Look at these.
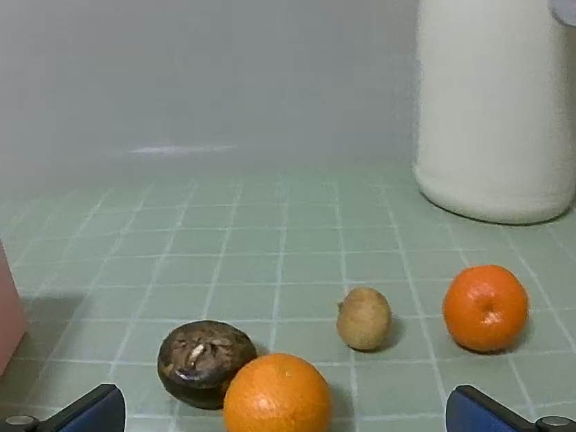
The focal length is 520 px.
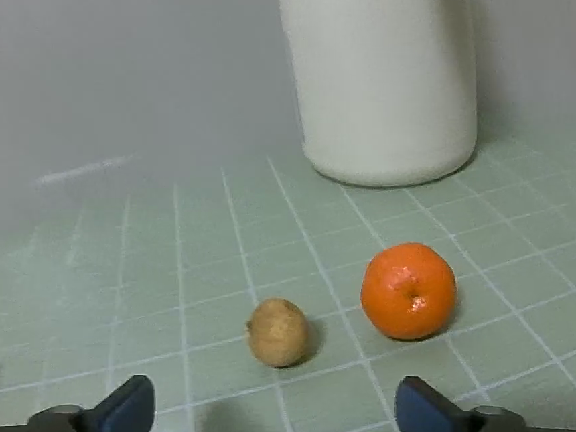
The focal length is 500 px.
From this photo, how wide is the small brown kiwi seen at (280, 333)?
Looks like 25 millimetres.
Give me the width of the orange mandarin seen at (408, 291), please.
It's about 37 millimetres across.
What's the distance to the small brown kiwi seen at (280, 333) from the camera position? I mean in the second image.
That's 185 millimetres.
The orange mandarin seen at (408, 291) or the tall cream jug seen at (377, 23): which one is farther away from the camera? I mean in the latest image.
The more distant is the tall cream jug.
